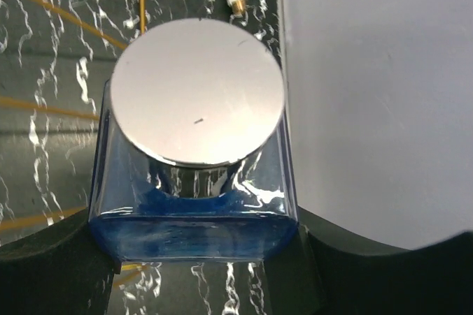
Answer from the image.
Is the width of the blue bottle above 1.1 inches? Answer yes or no. -> yes
